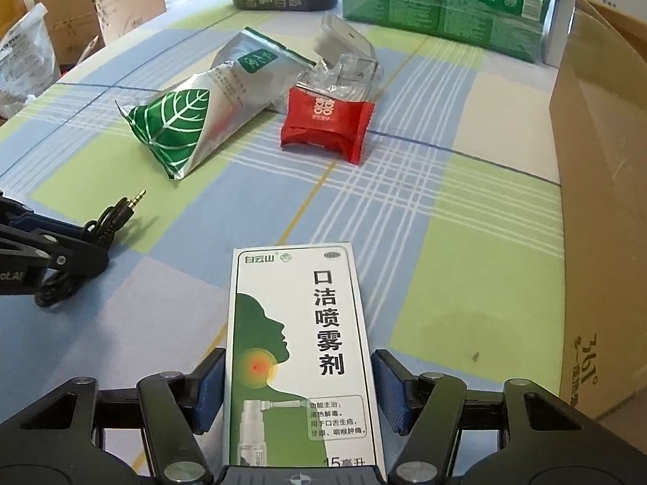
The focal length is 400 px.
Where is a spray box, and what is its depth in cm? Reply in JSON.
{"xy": [299, 387], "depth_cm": 12.1}
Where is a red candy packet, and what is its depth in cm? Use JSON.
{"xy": [317, 119], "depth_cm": 25.8}
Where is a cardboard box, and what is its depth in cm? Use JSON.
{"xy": [611, 353], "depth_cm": 11.5}
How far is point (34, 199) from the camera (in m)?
0.26
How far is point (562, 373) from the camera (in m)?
0.16
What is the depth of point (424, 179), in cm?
25.3
